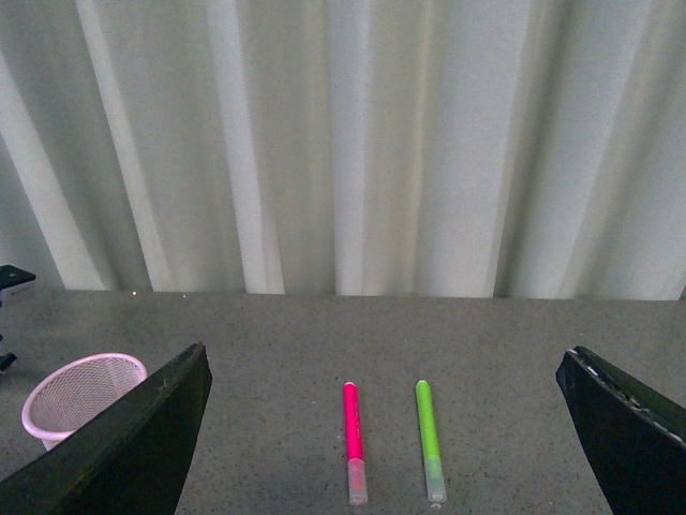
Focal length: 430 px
> Name the horizontal side of the gripper, as seen in the picture, where the green marker at [424, 405] is.
Right.
> which vertical way in the frame should the gripper move to stay clear of the pink pen at [351, 399]?
Up.
> In camera terms, the target is the pink pen at [351, 399]: what left/right, up/down and forward/back move should the green marker at [424, 405] make to get there?
Left 7.8 centimeters, up 0.3 centimeters, forward 0.8 centimeters.
